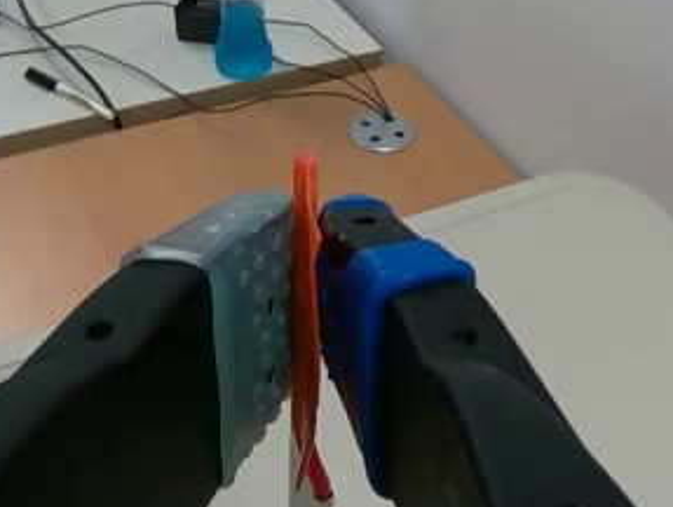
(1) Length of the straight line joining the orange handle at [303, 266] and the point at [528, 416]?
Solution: Approx. 5.5 cm
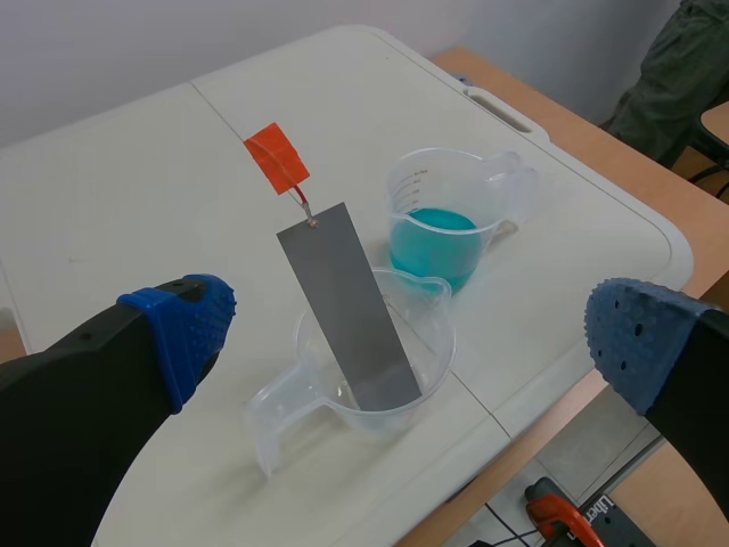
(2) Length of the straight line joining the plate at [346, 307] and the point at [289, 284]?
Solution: Approx. 11.9 cm
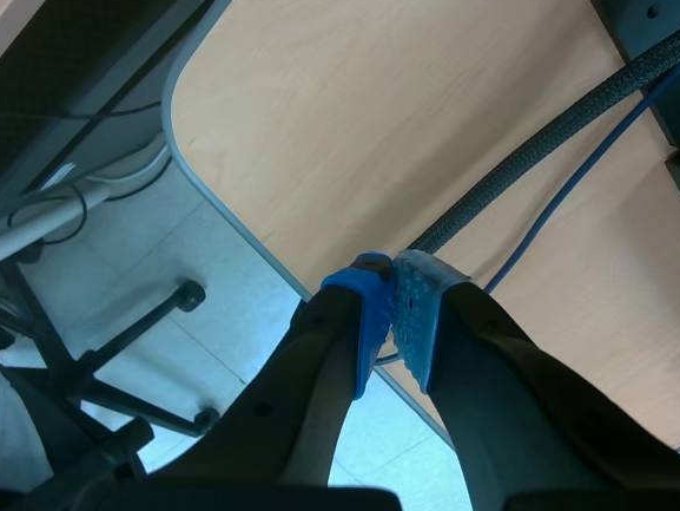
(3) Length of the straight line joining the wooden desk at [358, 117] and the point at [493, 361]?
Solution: Approx. 21.9 cm
